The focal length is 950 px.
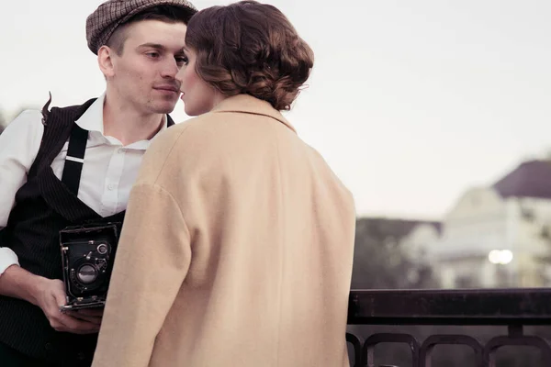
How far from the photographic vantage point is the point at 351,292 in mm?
2242

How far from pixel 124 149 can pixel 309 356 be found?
0.90 m

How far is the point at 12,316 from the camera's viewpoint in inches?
101

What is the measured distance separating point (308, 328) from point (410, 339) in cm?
23

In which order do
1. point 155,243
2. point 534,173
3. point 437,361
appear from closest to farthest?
point 155,243
point 437,361
point 534,173

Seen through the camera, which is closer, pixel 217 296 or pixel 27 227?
pixel 217 296

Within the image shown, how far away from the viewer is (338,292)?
7.26ft

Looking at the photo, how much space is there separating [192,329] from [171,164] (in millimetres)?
360

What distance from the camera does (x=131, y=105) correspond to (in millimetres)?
2859

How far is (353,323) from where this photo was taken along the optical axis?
2275 millimetres

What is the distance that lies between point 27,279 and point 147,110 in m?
0.66

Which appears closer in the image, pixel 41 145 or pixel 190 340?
pixel 190 340

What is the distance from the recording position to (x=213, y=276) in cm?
206

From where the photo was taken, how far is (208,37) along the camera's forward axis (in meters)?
2.27

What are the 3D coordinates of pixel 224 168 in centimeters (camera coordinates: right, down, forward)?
(-11, -3, 207)

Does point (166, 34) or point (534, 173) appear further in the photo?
point (534, 173)

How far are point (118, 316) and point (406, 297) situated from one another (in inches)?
24.5

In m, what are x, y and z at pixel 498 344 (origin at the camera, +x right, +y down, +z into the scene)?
(0.46, 0.33, 1.96)

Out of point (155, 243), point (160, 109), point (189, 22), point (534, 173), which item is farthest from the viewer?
point (534, 173)

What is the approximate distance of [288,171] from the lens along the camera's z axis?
2.15 m

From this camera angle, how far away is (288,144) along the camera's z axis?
7.14 ft

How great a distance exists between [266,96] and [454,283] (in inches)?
1917

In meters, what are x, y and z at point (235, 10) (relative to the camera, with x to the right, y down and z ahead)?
(-0.10, -0.41, 2.28)
